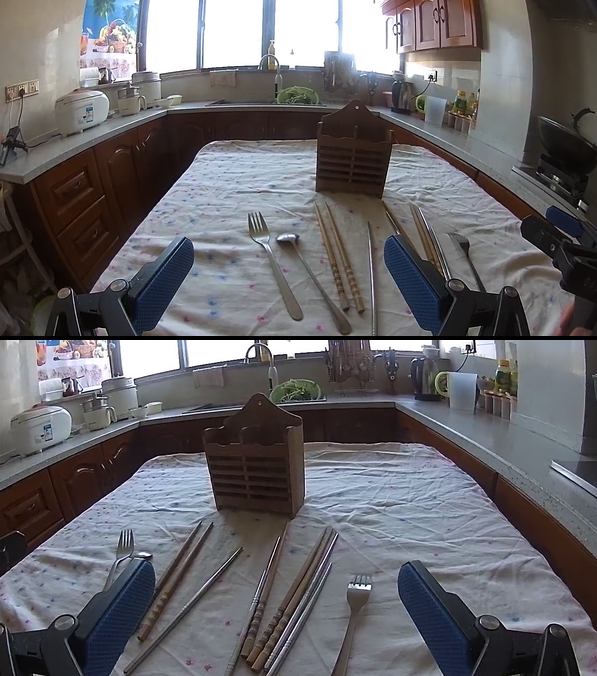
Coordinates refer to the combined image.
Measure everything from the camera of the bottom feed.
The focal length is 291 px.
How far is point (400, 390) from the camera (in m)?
1.617
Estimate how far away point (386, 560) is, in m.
0.312
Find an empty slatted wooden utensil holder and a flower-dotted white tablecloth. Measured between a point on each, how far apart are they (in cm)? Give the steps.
Empty slatted wooden utensil holder: pixel (254, 469), depth ~ 43.3 cm
Flower-dotted white tablecloth: pixel (435, 530), depth ~ 34.8 cm
Gap in the image plane ~ 26.2 cm
Depth gap = 43.3 - 34.8 = 8.5 cm
Straight-line distance = sqrt(gap in the image plane**2 + depth gap**2) = sqrt(26.2**2 + 8.5**2) = 27.5 cm
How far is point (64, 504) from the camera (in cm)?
99.1
